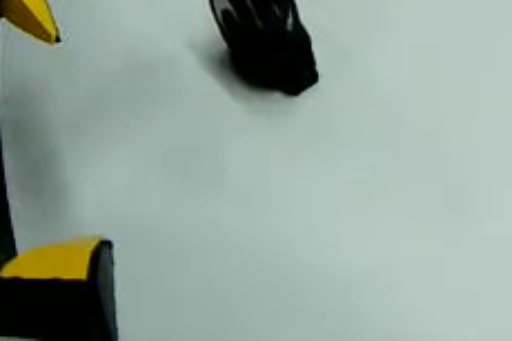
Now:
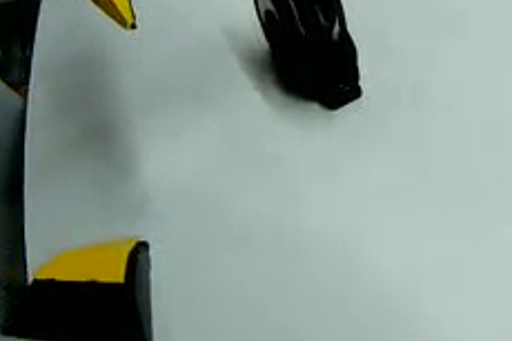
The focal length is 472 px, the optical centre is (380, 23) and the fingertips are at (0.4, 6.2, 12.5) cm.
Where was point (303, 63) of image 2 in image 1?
[261, 56]
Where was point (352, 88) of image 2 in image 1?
[310, 73]
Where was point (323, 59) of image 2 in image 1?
[280, 50]
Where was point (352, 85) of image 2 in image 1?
[310, 71]
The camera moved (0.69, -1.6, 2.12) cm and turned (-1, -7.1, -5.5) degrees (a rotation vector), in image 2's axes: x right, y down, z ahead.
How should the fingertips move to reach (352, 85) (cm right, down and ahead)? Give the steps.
Same point in image 1: (310, 71)
Lens distortion: small
Corrected for the turn = (310, 71) rotated by (1, 7.1, 5.5) degrees = (365, 58)
Parallax in y = 58 − 85 = -27 px
Pixels from centre = 58 − 23 = 35 px
Depth = (focal length × move down − pixels from centre × move ahead) / parallax = (472 × (-1.6) − 35 × 2.12) / (-27) = (-755.2 − 74.2) / (-27) = -829.4 / (-27) = 30.7 cm
Right of the camera = (x − centre x) × depth / focal length = (352 − 380) × 30.7 / 472 = -1.8 cm
Down from the camera = (y − centre y) × depth / focal length = (85 − 23) × 30.7 / 472 = 4.0 cm
From the fingertips = (right, down, depth) − fingertips = (-1.8, 4.0, 30.7) − (0.4, 6.2, 12.5) = (-2.2, -2.2, 18.2) cm
Between the fingers? no
